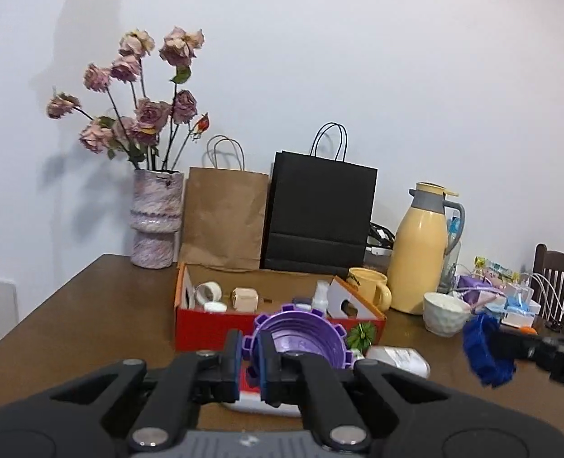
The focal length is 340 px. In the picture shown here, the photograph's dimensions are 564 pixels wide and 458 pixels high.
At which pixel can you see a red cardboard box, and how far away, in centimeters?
[207,324], 44.2 centimeters

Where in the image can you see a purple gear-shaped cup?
[300,342]

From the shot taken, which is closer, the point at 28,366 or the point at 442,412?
the point at 442,412

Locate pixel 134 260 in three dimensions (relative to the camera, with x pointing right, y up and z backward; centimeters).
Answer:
(-37.0, -7.5, -79.1)

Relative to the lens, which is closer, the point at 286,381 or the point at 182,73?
the point at 286,381

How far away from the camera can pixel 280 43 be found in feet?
2.774

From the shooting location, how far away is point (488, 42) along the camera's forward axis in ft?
3.086

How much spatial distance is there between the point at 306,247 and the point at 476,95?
81.1 centimetres

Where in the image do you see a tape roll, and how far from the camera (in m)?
(208, 290), 0.625 m

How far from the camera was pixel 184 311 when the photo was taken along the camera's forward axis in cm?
43.0

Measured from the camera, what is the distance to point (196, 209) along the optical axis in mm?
844

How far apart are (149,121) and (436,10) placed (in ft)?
3.284

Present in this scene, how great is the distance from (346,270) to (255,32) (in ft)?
2.281

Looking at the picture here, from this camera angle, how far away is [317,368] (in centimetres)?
9.0

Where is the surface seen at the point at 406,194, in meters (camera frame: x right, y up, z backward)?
(0.377, 0.107, -0.975)

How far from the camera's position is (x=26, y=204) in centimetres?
80.0

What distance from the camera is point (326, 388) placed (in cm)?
7.8

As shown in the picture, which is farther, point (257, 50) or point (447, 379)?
point (257, 50)

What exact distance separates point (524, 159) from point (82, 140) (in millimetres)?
1424

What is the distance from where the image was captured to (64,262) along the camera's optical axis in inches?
33.46
